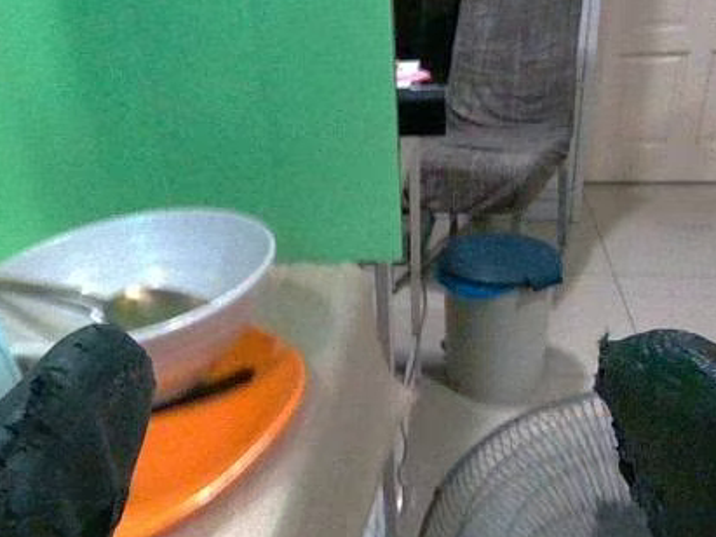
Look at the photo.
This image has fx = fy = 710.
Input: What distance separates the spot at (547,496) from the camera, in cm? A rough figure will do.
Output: about 67 cm
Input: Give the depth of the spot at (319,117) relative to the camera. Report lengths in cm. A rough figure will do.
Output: about 47 cm
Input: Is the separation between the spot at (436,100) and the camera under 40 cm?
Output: no
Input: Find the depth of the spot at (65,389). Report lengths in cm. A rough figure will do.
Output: about 8 cm
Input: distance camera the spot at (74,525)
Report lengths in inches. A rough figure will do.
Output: about 3 in
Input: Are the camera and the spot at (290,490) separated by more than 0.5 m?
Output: no
